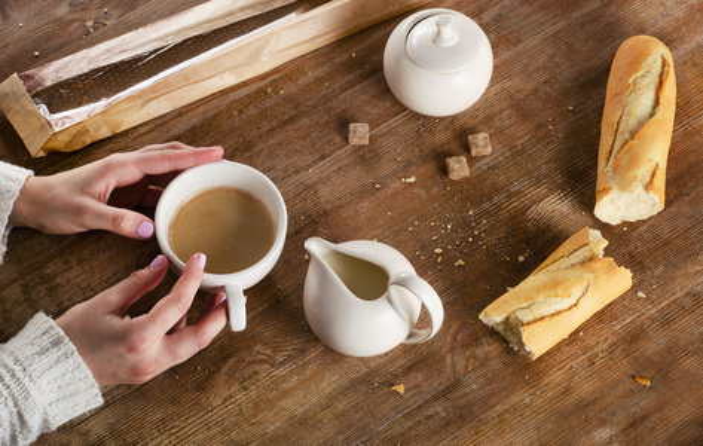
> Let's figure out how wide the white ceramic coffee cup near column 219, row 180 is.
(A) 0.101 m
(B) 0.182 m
A
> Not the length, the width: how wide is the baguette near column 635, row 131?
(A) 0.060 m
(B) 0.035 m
A
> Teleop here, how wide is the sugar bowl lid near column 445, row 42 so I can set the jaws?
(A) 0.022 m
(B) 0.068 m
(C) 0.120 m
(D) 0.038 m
B
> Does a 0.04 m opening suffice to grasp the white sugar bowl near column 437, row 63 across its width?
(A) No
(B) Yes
A
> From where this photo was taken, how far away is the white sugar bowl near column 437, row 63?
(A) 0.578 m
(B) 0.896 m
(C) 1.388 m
B
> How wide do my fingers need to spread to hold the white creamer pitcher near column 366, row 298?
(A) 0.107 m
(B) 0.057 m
A
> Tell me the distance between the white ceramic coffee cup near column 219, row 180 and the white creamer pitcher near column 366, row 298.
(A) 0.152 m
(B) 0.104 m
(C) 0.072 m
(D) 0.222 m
A
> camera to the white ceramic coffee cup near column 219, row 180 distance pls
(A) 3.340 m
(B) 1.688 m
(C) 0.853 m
C
